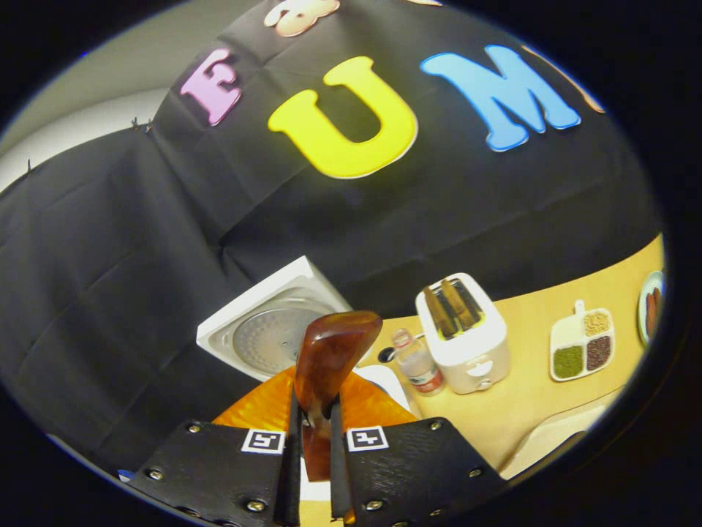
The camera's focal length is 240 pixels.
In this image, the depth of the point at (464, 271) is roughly 53.4 cm.
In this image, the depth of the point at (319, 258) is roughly 63.6 cm.
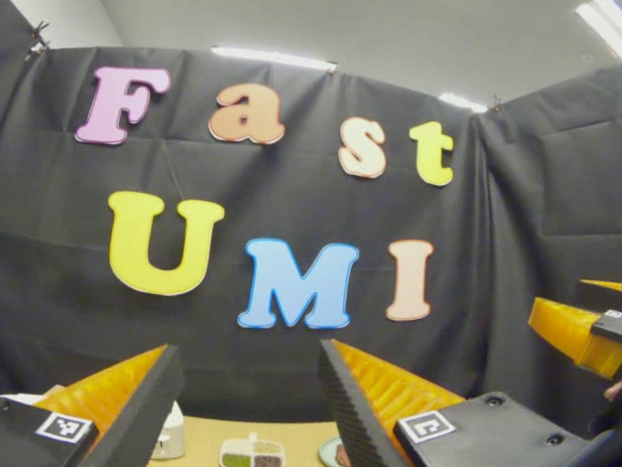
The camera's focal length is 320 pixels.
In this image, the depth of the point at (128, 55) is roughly 88.0 cm.
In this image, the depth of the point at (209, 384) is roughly 87.9 cm.
